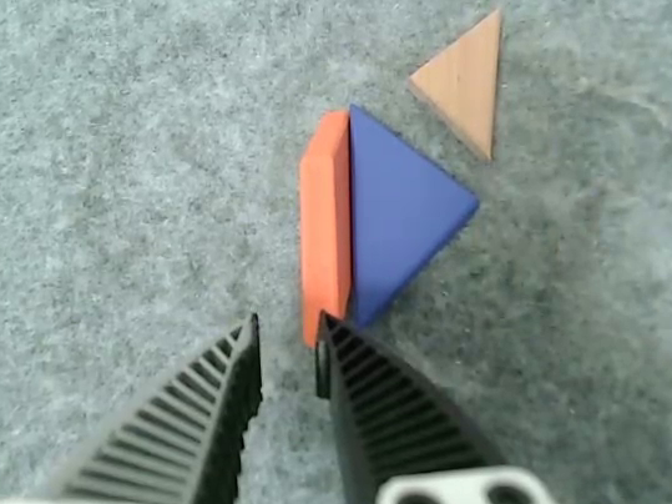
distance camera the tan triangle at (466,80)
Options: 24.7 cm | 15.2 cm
15.2 cm
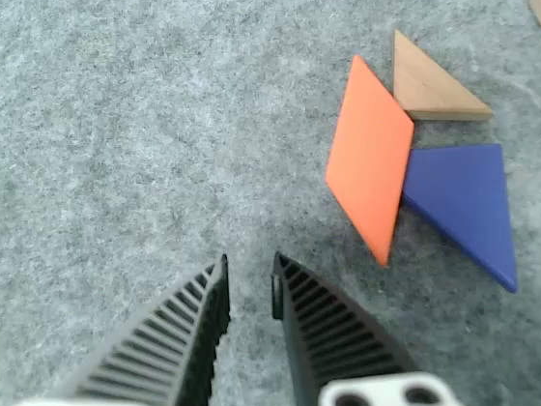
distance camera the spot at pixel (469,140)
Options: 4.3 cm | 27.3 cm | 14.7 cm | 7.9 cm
14.7 cm
